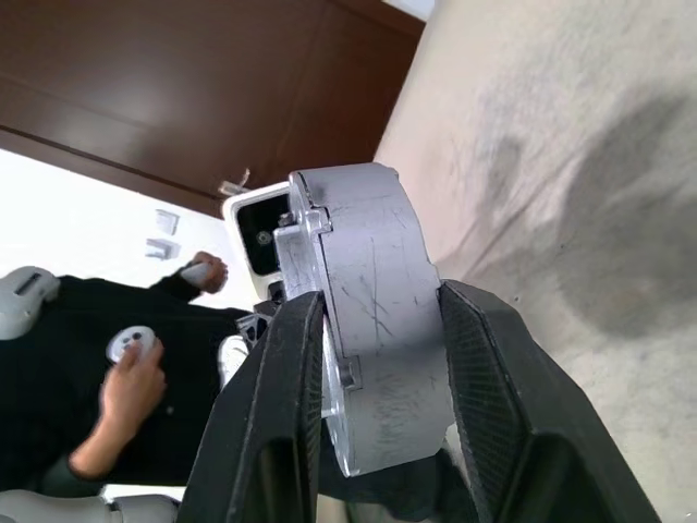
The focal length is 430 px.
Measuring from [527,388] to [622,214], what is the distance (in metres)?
0.178

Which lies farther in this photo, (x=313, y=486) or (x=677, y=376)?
(x=677, y=376)

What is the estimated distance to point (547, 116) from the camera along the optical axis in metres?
0.284

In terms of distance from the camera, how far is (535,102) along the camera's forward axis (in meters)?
0.304

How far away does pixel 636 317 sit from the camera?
0.179 m

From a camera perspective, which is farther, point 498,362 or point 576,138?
point 576,138

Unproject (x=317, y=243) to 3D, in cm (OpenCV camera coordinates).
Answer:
(-0.6, -0.4, 9.9)

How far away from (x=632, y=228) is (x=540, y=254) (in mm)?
59

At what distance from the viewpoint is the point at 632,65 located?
22.5 centimetres

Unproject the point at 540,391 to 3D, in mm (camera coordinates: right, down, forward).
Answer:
(30, 20, 64)

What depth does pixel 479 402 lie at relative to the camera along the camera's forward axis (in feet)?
0.244

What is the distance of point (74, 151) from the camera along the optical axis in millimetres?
1211

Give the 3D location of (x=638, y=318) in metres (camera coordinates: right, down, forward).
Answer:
(0.124, 0.025, 0.178)

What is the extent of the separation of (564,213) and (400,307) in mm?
185

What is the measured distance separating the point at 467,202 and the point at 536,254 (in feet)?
0.372

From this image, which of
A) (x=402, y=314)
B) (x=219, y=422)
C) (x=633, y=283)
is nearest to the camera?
(x=219, y=422)

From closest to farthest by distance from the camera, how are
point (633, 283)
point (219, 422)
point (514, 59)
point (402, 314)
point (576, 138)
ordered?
1. point (219, 422)
2. point (402, 314)
3. point (633, 283)
4. point (576, 138)
5. point (514, 59)

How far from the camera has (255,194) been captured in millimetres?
230

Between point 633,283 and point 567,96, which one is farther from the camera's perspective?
point 567,96

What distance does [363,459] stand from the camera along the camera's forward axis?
110 millimetres

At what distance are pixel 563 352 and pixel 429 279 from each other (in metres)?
0.150

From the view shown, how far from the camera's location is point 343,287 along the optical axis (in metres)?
0.097

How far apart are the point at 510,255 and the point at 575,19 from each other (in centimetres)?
16.9
